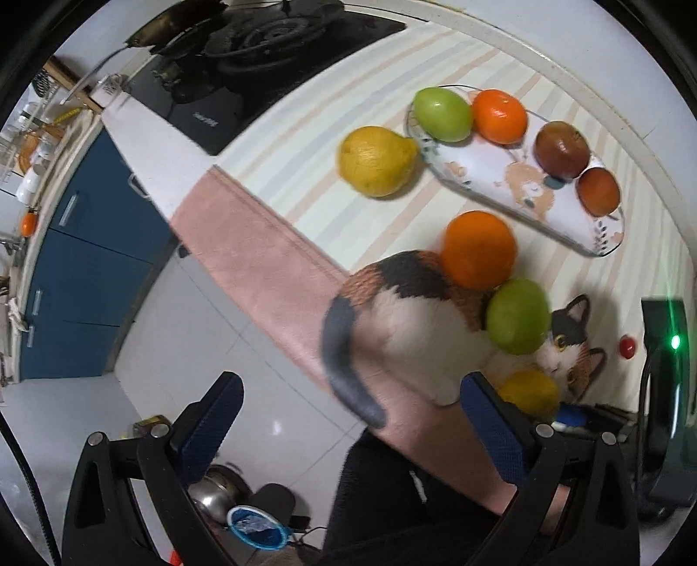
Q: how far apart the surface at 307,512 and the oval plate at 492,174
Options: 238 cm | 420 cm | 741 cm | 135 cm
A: 135 cm
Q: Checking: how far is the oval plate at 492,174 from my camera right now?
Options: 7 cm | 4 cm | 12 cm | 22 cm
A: 22 cm
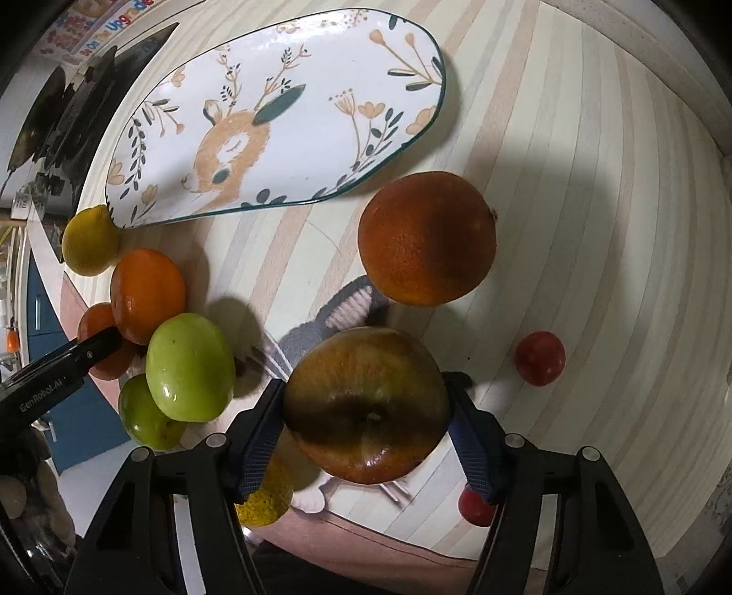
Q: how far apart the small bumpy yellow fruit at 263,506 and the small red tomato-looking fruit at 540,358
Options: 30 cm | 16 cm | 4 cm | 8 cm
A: 16 cm
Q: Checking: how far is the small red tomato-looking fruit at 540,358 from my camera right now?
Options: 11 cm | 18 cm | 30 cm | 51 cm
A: 11 cm
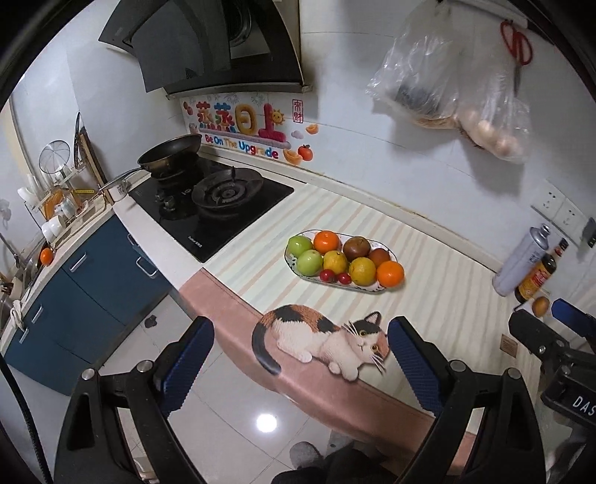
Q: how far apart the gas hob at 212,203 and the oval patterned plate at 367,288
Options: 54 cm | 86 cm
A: 54 cm
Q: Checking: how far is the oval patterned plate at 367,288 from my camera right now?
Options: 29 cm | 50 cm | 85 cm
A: 50 cm
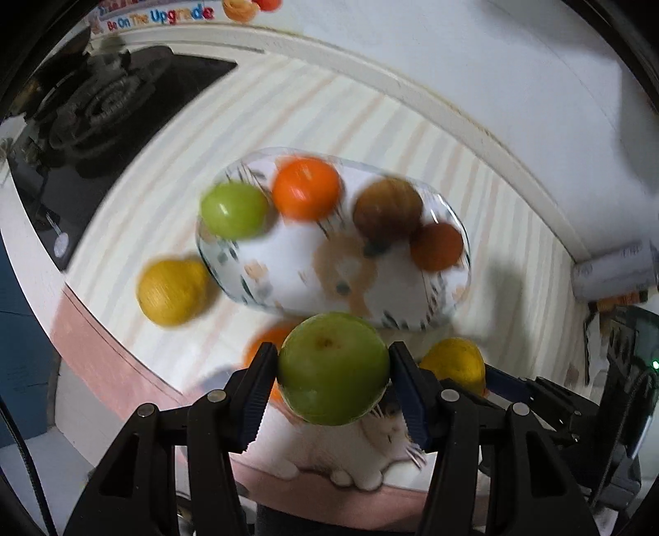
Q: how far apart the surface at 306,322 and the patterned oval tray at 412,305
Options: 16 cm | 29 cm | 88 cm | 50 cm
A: 16 cm
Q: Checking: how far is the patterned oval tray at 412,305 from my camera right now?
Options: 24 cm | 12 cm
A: 24 cm
